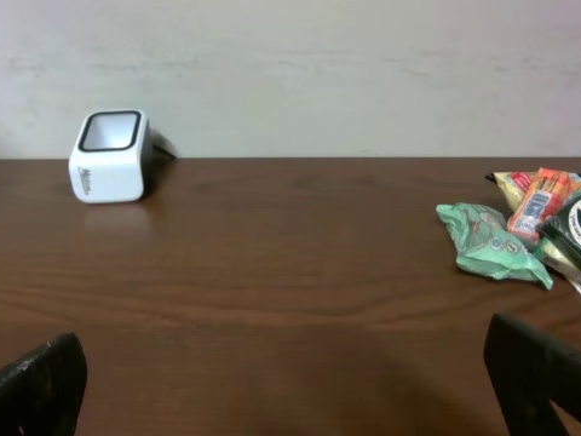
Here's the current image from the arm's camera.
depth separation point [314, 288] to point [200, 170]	0.221 metres.
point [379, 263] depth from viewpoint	0.396 metres.
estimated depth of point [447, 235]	0.439 metres.
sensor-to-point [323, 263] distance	0.396 metres.
